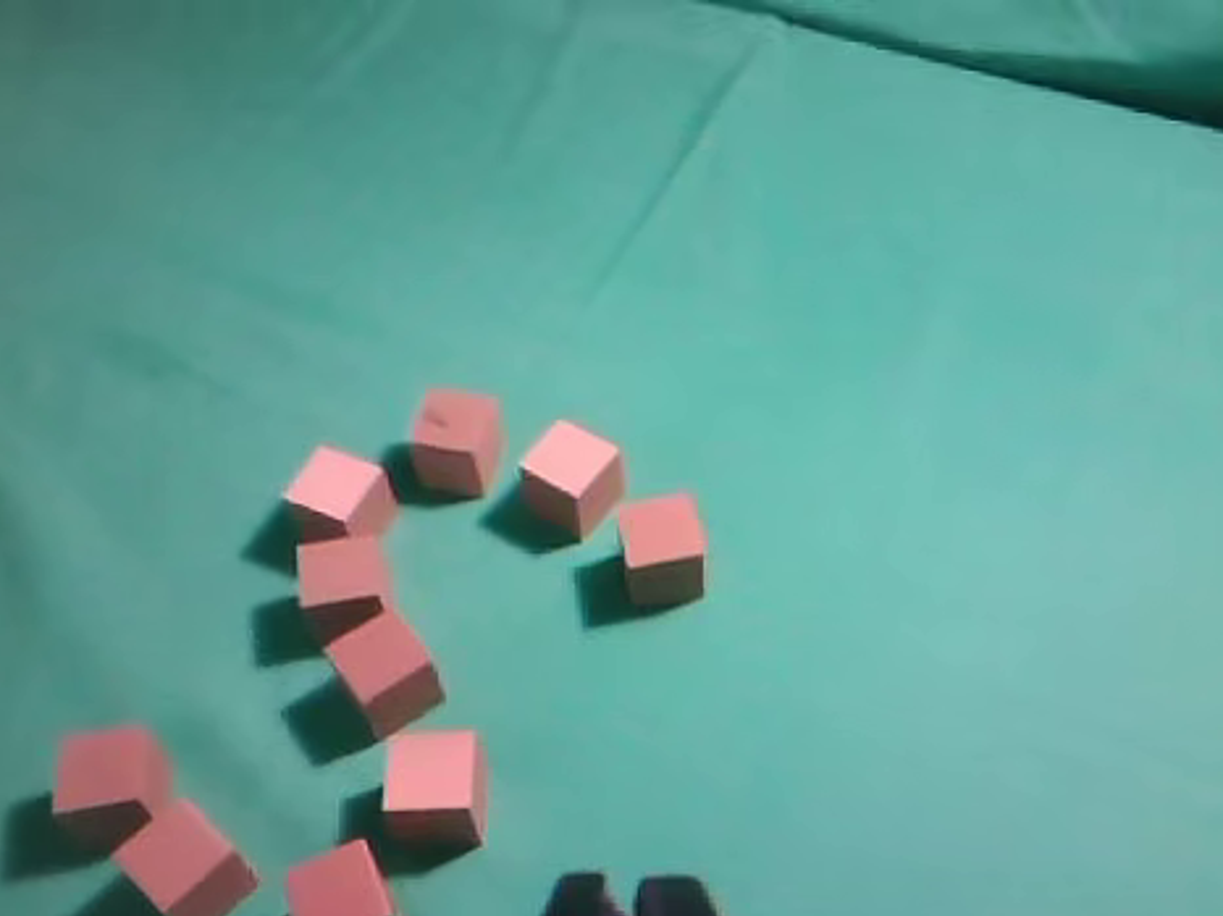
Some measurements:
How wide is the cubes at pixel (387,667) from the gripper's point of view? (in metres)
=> approx. 0.033 m
